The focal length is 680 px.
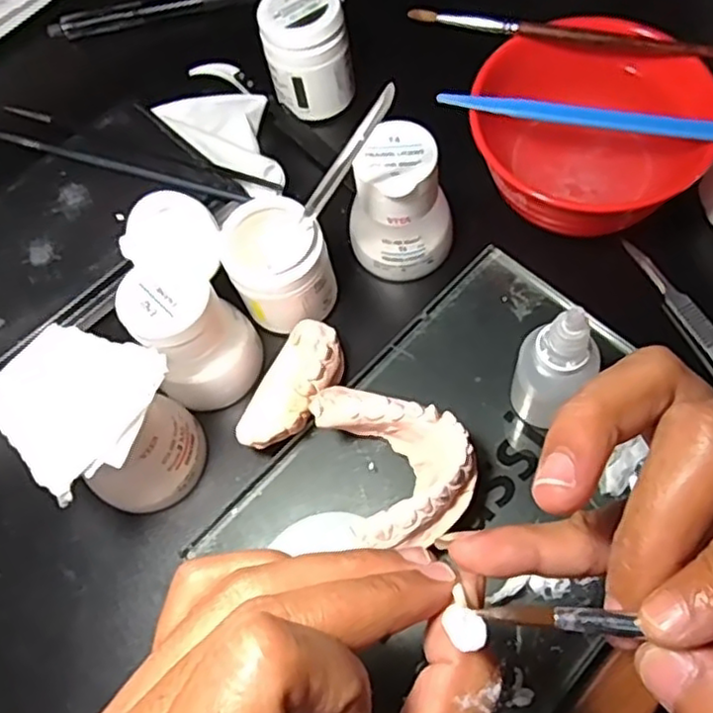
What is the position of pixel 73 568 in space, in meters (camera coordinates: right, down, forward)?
(-0.120, 0.091, 0.298)

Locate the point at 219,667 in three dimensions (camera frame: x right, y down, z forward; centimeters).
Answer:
(-2.6, 5.8, 12.8)

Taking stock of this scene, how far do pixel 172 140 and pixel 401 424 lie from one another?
0.666ft

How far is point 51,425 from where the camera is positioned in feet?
0.829

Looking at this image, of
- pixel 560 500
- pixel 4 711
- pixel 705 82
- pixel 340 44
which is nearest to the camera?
pixel 560 500

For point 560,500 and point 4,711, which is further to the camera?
point 4,711

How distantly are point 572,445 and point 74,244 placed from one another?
0.276 meters

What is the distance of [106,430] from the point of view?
252 mm

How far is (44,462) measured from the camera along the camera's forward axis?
24.5 cm

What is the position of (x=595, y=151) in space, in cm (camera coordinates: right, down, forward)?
(12.0, -10.2, 33.8)

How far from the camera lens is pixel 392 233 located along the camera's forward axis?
315 millimetres

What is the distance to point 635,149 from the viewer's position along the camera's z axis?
335 millimetres

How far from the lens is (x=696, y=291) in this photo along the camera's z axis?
35.6cm

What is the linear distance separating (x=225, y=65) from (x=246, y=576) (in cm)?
31.8

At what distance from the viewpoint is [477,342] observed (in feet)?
1.038

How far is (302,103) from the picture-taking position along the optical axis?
1.238ft

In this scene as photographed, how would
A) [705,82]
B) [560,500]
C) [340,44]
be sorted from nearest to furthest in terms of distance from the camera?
[560,500] → [705,82] → [340,44]

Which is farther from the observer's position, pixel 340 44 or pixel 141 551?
pixel 340 44

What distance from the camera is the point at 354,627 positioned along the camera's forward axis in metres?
0.155

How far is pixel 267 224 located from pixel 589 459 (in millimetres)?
216

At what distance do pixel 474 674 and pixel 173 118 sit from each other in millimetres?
333
